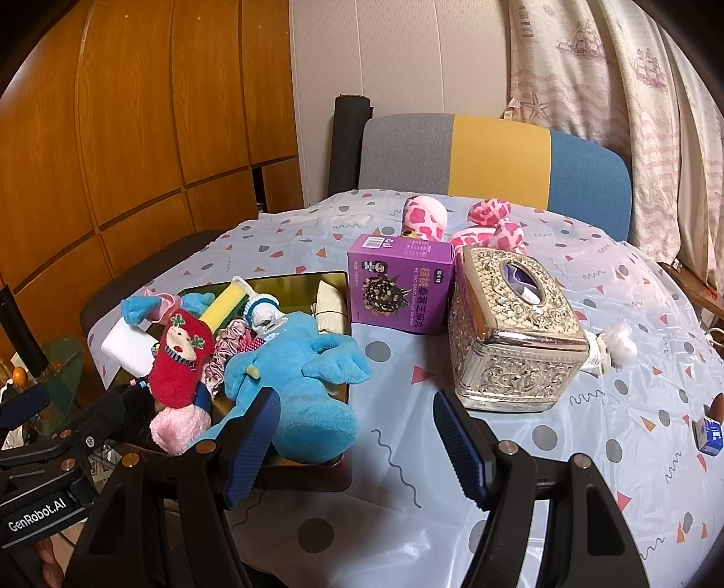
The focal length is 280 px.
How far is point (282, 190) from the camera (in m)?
1.340
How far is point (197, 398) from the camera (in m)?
0.224
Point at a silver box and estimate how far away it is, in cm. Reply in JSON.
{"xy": [516, 352], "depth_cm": 19.3}
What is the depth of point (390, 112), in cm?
105.7
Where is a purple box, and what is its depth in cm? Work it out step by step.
Location: (398, 276)
Edge pixels: (348, 276), (448, 290)
Size in pixels = sqrt((448 - 348)^2 + (290 - 276)^2) = 101 px
Real size ≈ 11.6 cm
Depth = focal length * real size / size in pixels = 280 * 11.6 / 101 = 32.2 cm
